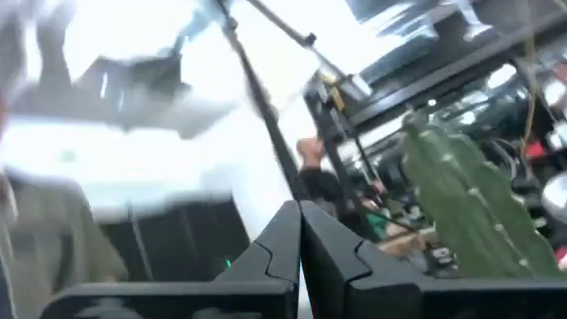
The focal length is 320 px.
Query: Check: point (507,7) nearer than 5 feet to camera? Yes or no?
Result: No.
Query: Less than 21 feet from the camera: is that where point (549,40) is? Yes or no?
Result: Yes.
Query: Estimate the distance between the camera and point (371,48). [feet] No need to be exact. Leave out the unit.
Result: 13
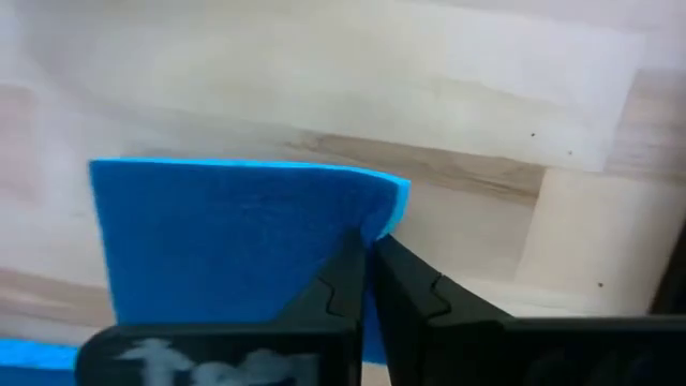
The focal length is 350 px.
Query: Check: point (381,188) nearer than 0.7 feet to camera? Yes or no?
Result: Yes.
Query: Less than 0.84 feet from the camera: is that where point (46,362) is? Yes or no?
Result: Yes.
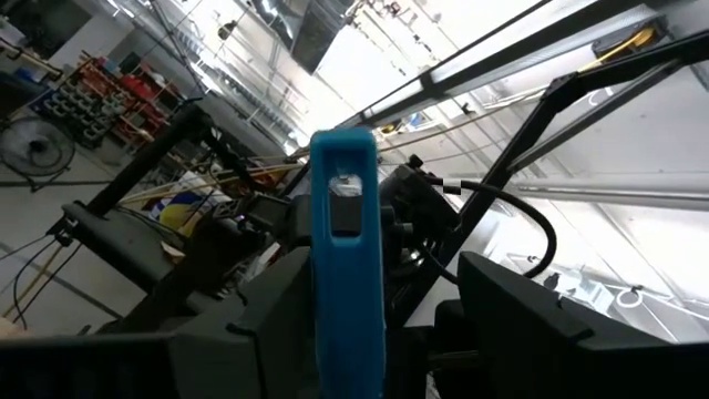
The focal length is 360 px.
Query: Check: point (187,188) nearer than 5 feet to camera? Yes or no?
Result: Yes.
Query: Less than 20 feet from the camera: is that where point (260,130) is? Yes or no?
Result: Yes.
